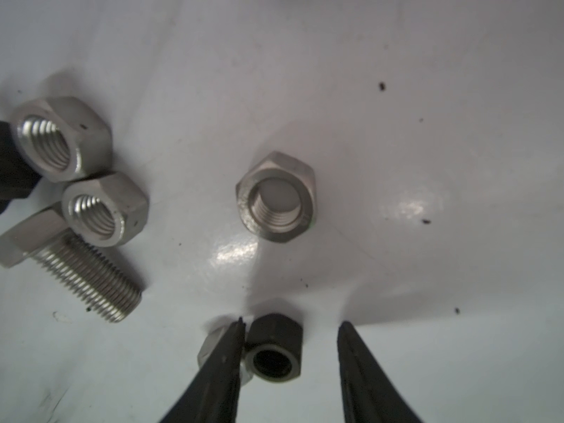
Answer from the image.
Prompt: So is the silver nut at x=73, y=129 left of the fingers, or right of them?
Response: left

Prompt: What lateral correction lines the TCP up with the black nut at x=275, y=332?
Response: 5 mm to the left

Prompt: How deep is the silver nut at x=73, y=129 relative to the fingertips, in the gripper's pointing direction?
Response: roughly 12 mm

Prompt: Along the gripper's own up/down axis, how far is the silver nut at x=73, y=129 from the gripper's pointing line?
Response: 73 mm up

